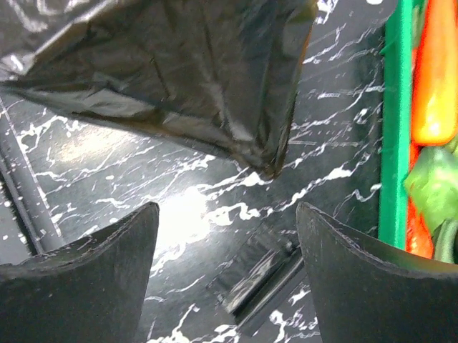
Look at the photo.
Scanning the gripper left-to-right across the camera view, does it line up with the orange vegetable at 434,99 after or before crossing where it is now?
after

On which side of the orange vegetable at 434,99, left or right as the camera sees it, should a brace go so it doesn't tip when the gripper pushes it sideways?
right

